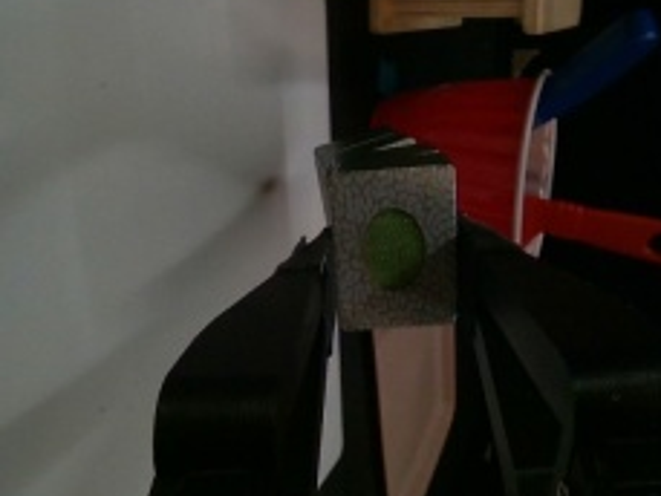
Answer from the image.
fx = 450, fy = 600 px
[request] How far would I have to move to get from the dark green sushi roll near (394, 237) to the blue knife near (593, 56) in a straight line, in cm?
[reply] Around 20.5 centimeters.
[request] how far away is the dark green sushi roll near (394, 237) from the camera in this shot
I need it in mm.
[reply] Around 128 millimeters.
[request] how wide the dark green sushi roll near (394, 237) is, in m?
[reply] Around 0.018 meters.
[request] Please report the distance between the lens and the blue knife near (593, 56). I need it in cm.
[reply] Around 27.2 centimeters.
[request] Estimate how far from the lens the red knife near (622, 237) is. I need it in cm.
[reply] Around 28.9 centimeters.
